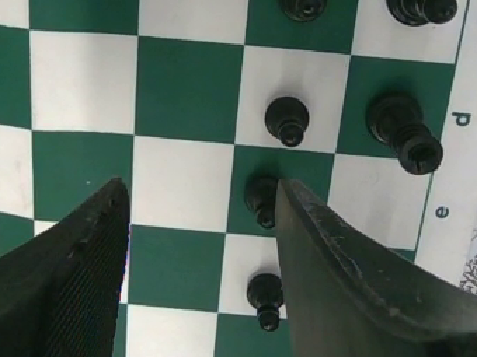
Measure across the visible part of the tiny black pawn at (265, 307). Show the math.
True size ≈ 2.1 cm
Endpoints: (265, 273), (265, 329)
Apparent size = 329 - 273 = 56 px
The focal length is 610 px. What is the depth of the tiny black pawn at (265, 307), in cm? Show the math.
Depth = focal length · true size / apparent size = 610 · 2.1 / 56 = 22.9 cm
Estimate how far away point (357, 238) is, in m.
0.102
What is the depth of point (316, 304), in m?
0.092
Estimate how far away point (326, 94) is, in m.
0.215
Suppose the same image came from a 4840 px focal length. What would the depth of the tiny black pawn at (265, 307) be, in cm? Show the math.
Depth = focal length · true size / apparent size = 4840 · 2.1 / 56 = 181.5 cm
